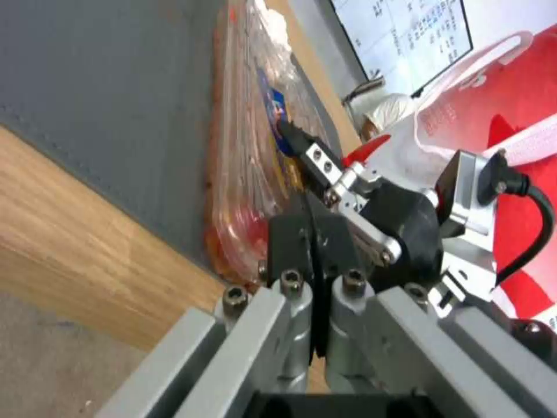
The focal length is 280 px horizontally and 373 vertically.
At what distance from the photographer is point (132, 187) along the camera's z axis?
11.6cm

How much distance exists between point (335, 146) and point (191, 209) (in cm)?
40.9

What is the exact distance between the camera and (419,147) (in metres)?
0.32

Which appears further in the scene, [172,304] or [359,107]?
[359,107]

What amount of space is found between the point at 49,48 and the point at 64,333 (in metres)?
0.95

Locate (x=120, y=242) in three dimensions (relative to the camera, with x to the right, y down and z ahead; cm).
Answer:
(-5.8, 0.9, 10.4)

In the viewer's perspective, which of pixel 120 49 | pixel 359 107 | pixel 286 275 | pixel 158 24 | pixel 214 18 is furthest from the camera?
pixel 359 107

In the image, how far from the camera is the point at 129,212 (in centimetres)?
11.0

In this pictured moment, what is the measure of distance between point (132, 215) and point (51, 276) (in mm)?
32

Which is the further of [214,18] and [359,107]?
[359,107]

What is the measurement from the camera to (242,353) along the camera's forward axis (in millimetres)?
66

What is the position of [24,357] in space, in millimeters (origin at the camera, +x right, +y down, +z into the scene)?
(-662, 288, 726)

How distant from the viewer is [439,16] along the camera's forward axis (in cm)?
262.5

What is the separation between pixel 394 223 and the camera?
14.9cm

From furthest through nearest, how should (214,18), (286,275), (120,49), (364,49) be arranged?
(364,49)
(214,18)
(120,49)
(286,275)

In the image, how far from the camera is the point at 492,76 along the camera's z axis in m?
0.31

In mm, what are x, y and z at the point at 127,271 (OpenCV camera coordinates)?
(-55, 17, 103)

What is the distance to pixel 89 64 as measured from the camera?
0.391ft

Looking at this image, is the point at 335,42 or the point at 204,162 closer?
the point at 204,162

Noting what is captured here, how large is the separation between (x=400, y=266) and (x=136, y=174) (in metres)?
0.14

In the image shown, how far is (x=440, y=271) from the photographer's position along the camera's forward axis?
155 mm

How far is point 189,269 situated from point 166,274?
0.01m

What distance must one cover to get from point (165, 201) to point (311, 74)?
20.10 inches
